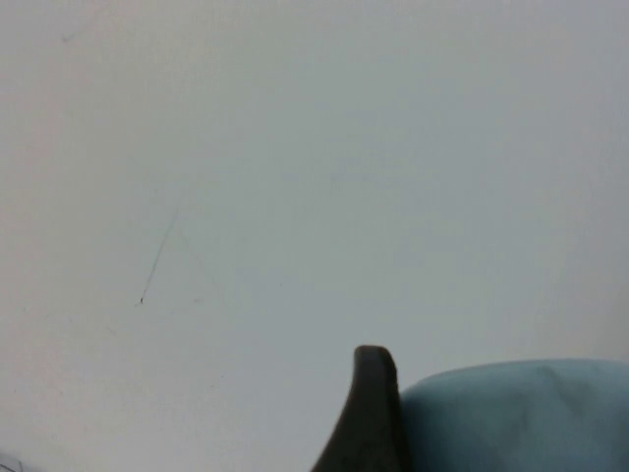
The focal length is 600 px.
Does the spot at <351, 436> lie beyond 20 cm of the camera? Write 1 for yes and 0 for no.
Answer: 0
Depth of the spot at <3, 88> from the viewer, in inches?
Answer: It's about 15.4 in away.
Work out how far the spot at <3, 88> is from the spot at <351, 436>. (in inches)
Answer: Best guess: 15.3 in.
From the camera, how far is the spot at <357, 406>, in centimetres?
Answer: 9.6 cm, roughly.
